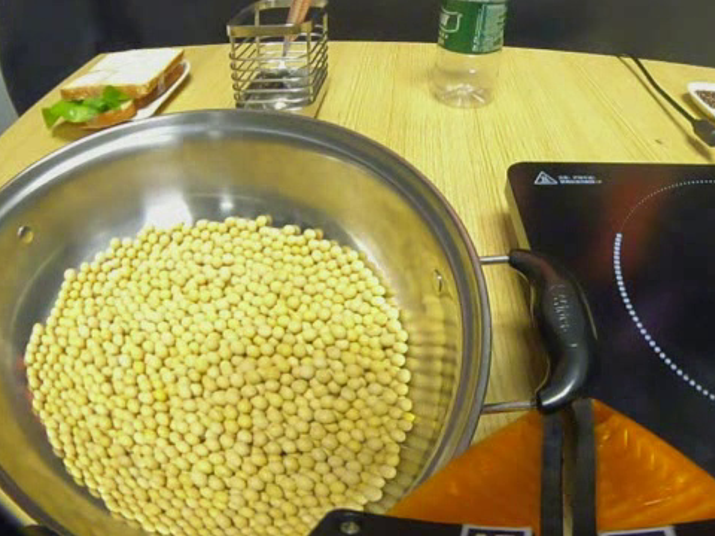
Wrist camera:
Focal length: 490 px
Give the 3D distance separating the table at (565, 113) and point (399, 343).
~33.6 centimetres
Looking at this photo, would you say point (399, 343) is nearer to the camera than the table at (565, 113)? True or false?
True.
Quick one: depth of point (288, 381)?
Around 22.4 centimetres.
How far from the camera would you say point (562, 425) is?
It's roughly 12.5 centimetres from the lens.
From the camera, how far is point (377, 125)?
Maybe 41.1 centimetres.
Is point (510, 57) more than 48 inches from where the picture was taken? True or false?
False.
